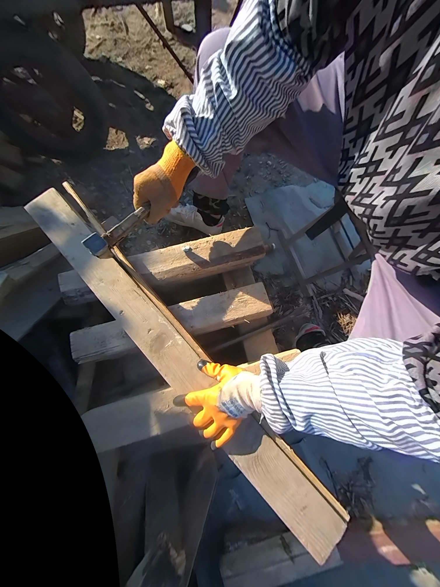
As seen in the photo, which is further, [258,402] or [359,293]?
[359,293]

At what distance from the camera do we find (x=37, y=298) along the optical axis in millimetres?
514

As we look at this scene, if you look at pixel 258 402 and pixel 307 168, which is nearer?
pixel 258 402

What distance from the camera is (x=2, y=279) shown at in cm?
38.1

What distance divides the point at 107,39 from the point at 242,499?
2.210 meters

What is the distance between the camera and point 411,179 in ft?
0.596

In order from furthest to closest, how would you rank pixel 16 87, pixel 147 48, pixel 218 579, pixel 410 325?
1. pixel 147 48
2. pixel 16 87
3. pixel 218 579
4. pixel 410 325

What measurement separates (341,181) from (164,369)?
0.489 metres

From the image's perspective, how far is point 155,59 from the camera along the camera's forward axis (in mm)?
1006

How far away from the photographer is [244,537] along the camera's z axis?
585 millimetres

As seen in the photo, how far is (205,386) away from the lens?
402 millimetres

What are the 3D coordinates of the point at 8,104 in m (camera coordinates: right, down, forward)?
(-0.742, -0.663, 0.664)

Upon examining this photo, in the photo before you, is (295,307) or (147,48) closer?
(295,307)

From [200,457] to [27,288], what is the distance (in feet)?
2.386

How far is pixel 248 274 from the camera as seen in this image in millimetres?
570

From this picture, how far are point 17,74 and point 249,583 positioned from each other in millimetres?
1678

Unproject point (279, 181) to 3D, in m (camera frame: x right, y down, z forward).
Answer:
(0.277, -0.517, 0.875)

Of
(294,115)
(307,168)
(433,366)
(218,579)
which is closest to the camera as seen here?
(433,366)

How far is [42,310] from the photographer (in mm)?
518

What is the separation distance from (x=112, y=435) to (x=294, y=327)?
0.660 m

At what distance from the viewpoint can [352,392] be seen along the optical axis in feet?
0.845

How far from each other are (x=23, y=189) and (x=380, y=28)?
3.884ft

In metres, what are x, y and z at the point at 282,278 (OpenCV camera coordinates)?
(0.265, -0.064, 0.807)
